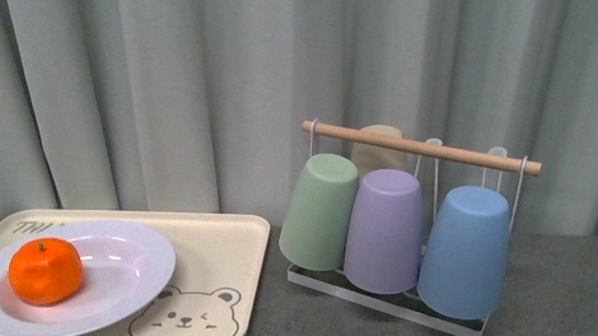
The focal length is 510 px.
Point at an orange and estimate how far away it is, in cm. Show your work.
Position in the image: (46, 271)
Endpoints: (30, 241), (60, 300)
Size in the image = sqrt((60 - 30)^2 + (300 - 241)^2) = 66 px
Actual size ≈ 7.3 cm
Depth = focal length * actual size / size in the image = 510 * 7.3 / 66 = 56.4 cm
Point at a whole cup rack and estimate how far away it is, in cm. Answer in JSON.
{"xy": [405, 306], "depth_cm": 54.8}
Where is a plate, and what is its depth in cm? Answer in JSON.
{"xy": [129, 259], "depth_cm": 63.7}
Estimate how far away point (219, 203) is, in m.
0.739
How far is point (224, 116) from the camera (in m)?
0.668
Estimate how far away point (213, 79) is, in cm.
64.4
